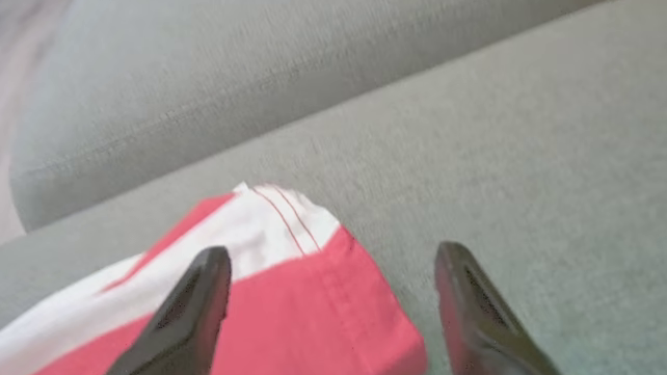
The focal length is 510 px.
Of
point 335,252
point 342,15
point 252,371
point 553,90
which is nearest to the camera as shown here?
point 252,371

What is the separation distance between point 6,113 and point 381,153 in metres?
1.54

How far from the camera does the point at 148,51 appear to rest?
461mm

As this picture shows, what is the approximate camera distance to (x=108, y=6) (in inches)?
22.34

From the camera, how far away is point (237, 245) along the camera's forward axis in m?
0.17

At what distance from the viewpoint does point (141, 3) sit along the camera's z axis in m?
0.53

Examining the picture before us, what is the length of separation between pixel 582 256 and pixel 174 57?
14.87 inches

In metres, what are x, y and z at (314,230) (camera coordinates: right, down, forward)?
(-0.006, 0.014, 0.171)

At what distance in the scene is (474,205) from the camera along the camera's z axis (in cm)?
19.5

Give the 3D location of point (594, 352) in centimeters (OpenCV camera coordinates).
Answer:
(7.4, 4.7, 14.2)

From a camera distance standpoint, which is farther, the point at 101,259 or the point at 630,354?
the point at 101,259

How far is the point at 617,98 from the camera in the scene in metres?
0.22

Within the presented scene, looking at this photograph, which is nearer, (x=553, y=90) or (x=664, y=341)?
(x=664, y=341)

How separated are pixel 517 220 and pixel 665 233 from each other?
45mm

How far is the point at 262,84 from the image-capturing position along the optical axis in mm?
415

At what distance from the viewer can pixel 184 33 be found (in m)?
0.46

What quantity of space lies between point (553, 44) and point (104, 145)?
345 mm

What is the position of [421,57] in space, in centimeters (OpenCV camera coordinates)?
(6.9, -10.2, 41.1)

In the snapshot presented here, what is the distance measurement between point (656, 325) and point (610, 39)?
0.16 m

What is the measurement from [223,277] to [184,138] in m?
0.34

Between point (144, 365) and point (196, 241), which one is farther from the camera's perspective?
point (196, 241)

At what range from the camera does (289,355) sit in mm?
139

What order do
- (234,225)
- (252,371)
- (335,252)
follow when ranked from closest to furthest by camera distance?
(252,371) → (335,252) → (234,225)
